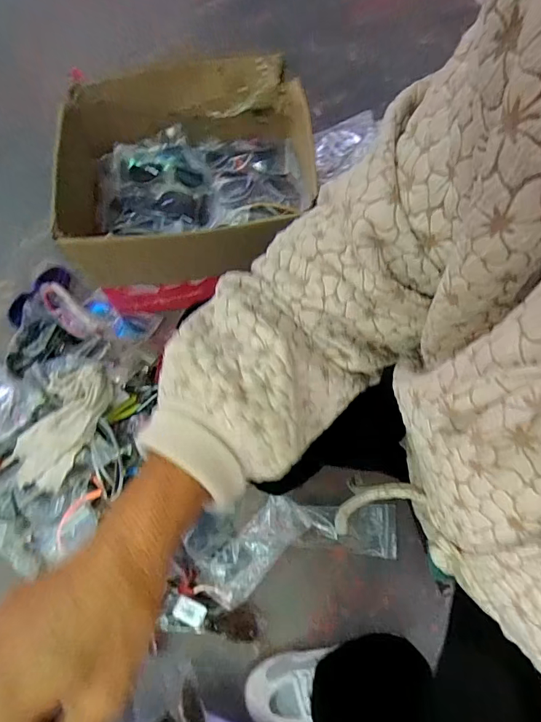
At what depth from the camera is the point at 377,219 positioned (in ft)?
0.635

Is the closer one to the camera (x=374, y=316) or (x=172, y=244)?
(x=374, y=316)

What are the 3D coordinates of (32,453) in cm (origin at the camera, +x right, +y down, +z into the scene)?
(-37.8, 14.7, 66.4)

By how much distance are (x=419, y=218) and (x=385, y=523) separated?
605mm

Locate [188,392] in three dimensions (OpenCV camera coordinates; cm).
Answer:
(-4.3, 1.6, 22.0)

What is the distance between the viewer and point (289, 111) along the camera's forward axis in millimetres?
752

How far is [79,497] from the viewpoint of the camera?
657 mm

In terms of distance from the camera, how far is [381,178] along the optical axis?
194 millimetres

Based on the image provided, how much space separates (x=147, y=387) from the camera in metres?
0.739

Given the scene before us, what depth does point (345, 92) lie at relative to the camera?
1.063 meters

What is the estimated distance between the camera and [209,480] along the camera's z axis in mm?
219

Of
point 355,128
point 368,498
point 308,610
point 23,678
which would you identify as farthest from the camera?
point 355,128

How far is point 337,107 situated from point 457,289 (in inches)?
43.62

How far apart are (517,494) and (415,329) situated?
0.316 feet

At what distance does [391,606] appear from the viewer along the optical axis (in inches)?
25.52

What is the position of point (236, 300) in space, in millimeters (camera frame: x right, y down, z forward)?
(-20, -36, 250)

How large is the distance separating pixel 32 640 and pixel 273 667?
0.538 metres

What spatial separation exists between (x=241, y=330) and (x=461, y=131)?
0.462ft

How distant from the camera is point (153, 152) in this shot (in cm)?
76.3

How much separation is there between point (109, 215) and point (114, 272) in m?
0.140

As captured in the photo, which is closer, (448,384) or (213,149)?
(448,384)

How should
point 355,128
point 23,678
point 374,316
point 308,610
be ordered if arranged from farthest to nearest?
point 355,128, point 308,610, point 374,316, point 23,678
